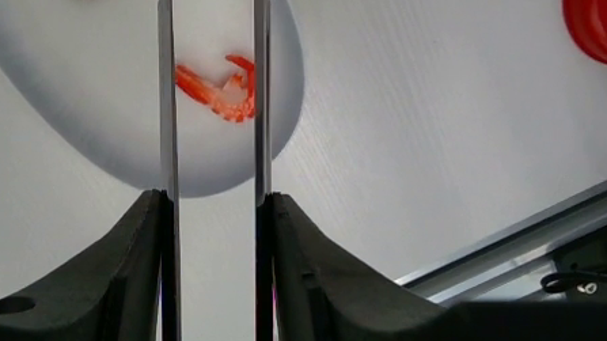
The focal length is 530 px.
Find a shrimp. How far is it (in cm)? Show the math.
Pixel: (231, 102)
Edges: (179, 88), (254, 88)
Size in the image = 254 - 179 = 75 px
Actual size ≈ 5.5 cm
Depth = focal length × actual size / size in the image = 530 × 5.5 / 75 = 38.9 cm
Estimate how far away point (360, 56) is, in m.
0.402
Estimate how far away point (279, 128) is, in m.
0.384
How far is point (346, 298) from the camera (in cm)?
7.6
